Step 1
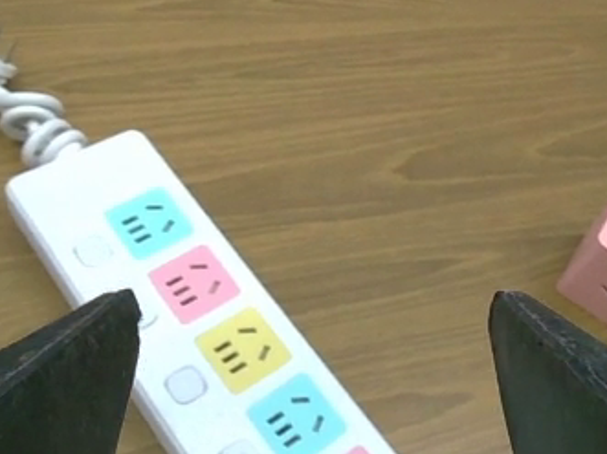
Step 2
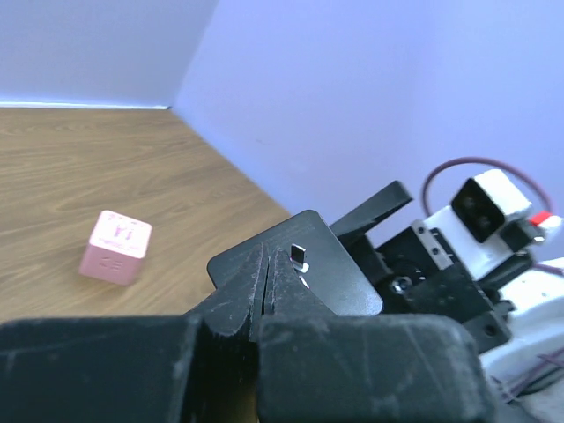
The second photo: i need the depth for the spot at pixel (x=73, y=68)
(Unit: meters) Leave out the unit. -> 0.626
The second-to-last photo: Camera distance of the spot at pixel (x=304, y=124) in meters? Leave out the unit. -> 0.465
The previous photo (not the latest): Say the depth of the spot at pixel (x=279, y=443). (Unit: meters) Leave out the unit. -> 0.313
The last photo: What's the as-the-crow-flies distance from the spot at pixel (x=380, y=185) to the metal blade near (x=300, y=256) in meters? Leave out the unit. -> 0.634
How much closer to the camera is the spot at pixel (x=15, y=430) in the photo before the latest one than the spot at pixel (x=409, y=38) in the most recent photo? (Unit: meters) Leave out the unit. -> 0.556
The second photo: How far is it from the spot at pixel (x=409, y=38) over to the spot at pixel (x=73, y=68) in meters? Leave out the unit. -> 0.629
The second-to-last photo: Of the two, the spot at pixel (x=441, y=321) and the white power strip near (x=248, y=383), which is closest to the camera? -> white power strip near (x=248, y=383)
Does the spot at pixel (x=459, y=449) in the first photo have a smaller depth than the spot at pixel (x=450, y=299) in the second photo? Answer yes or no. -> no
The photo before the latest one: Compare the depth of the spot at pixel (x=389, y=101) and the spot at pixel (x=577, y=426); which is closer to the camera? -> spot at pixel (x=577, y=426)
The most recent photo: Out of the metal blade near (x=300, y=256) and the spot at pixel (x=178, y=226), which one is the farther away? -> spot at pixel (x=178, y=226)
